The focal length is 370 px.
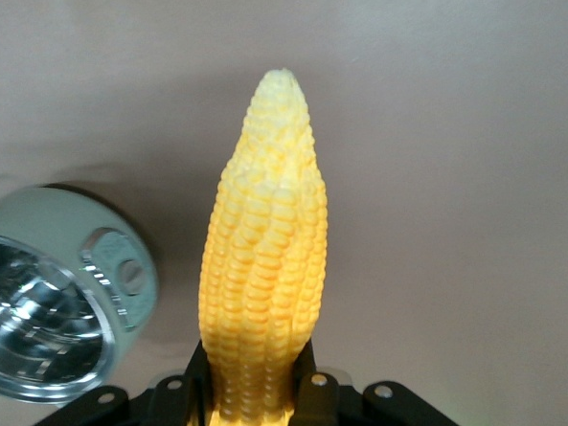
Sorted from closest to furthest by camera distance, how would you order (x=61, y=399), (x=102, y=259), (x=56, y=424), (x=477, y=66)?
(x=56, y=424) < (x=477, y=66) < (x=102, y=259) < (x=61, y=399)

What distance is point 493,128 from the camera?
393mm

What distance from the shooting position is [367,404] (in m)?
0.11

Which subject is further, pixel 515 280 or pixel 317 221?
pixel 515 280

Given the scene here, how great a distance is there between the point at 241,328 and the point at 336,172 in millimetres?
331

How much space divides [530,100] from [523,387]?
424mm

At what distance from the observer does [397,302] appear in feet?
1.65

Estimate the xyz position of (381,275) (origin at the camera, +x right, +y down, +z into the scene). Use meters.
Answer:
(0.128, 0.082, 0.486)

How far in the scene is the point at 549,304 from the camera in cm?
48.1

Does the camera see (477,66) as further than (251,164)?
Yes

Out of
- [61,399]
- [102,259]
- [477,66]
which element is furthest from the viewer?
[61,399]

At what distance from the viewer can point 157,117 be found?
0.42 meters

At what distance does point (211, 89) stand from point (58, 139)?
0.20 metres

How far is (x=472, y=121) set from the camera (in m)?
0.39

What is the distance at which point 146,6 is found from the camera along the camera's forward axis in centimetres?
37.5

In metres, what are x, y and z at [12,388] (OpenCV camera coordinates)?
(-0.342, 0.221, 0.460)

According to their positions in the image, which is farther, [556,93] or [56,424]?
[556,93]

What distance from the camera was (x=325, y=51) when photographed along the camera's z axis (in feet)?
1.24

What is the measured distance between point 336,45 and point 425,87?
0.10 m

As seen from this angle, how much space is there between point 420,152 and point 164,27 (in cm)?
30.4

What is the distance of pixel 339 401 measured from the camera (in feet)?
0.35

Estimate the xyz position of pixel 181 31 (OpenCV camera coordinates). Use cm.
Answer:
(-10.6, -18.9, 38.2)

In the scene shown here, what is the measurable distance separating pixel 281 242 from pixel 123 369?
624 mm
